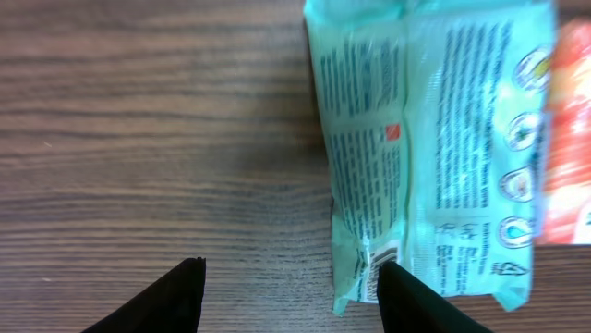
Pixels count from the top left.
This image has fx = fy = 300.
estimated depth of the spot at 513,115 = 9.5 centimeters
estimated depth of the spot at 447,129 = 9.9 centimeters
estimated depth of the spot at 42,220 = 14.4 centimeters
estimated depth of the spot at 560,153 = 9.9 centimeters
